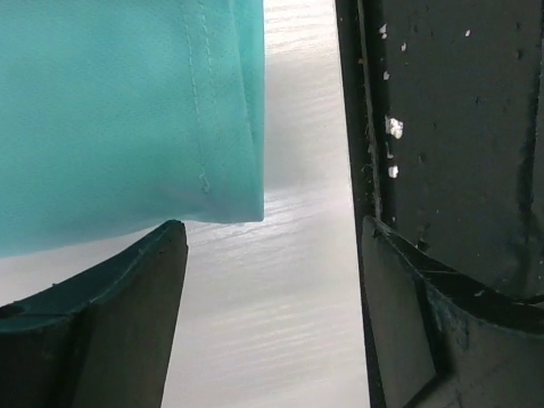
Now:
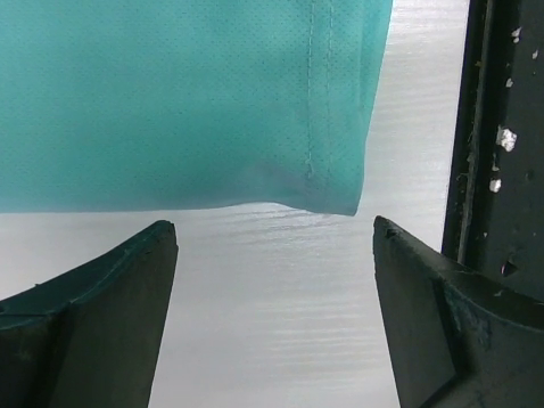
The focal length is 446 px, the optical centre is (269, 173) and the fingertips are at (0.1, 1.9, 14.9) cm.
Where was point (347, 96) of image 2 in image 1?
[234, 108]
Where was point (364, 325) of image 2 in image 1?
[297, 324]
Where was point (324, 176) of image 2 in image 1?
[220, 188]
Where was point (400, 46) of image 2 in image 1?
[279, 54]
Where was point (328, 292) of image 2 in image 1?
[257, 298]
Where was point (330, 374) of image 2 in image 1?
[274, 378]
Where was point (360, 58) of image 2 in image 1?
[241, 71]
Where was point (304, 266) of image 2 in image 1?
[229, 276]
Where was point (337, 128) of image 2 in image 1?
[227, 140]
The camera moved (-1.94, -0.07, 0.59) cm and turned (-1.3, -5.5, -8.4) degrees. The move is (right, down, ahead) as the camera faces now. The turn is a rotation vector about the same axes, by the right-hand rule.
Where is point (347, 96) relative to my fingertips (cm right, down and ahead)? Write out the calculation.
In image 1: (234, 108)
Lens distortion: small
Corrected for the turn = (234, 108) rotated by (1.3, 5.5, 8.4) degrees = (287, 96)
Parallax in x = 287 - 347 = -60 px
Pixels from centre = 287 - 269 = 18 px
Depth = (focal length × move right - pixels from centre × move ahead) / parallax = (446 × (-1.94) - 18 × 0.59) / (-60) = (-865.24 - 10.62) / (-60) = -875.86 / (-60) = 14.6 cm
Right of the camera = (x - centre x) × depth / focal length = (347 - 269) × 14.6 / 446 = 2.6 cm
Down from the camera = (y - centre y) × depth / focal length = (96 - 173) × 14.6 / 446 = -2.5 cm
Offset = (right, down, depth) - fingertips = (2.6, -2.5, 14.6) - (0.1, 1.9, 14.9) = (2.5, -4.4, -0.3) cm
Would closing now pinch that exact spot? no
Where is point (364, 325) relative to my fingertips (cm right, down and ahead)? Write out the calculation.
In image 1: (297, 324)
Lens distortion: small
Corrected for the turn = (297, 324) rotated by (1.3, 5.5, 8.4) degrees = (318, 320)
Parallax in x = 318 - 364 = -46 px
Pixels from centre = 318 - 269 = 49 px
Depth = (focal length × move right - pixels from centre × move ahead) / parallax = (446 × (-1.94) - 49 × 0.59) / (-46) = (-865.24 - 28.91) / (-46) = -894.15 / (-46) = 19.4 cm
Right of the camera = (x - centre x) × depth / focal length = (364 - 269) × 19.4 / 446 = 4.1 cm
Down from the camera = (y - centre y) × depth / focal length = (325 - 173) × 19.4 / 446 = 6.6 cm
Offset = (right, down, depth) - fingertips = (4.1, 6.6, 19.4) - (0.1, 1.9, 14.9) = (4.0, 4.7, 4.5) cm
Would closing now pinch that exact spot? no
